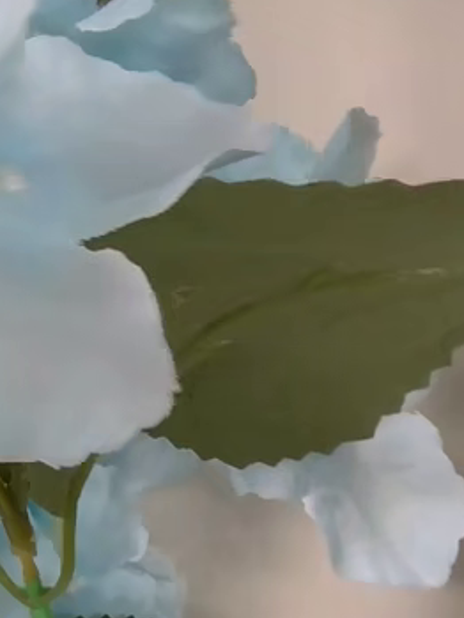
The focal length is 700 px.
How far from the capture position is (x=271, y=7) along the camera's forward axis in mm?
180

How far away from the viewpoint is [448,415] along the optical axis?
0.582 ft

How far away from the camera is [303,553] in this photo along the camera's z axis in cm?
18.0

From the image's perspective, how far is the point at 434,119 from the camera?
177 millimetres

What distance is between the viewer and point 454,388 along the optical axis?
0.177 m

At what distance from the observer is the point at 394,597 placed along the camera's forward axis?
0.179 m

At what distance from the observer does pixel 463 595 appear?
0.177m

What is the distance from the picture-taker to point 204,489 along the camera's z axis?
182 mm

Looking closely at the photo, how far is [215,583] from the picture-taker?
182mm
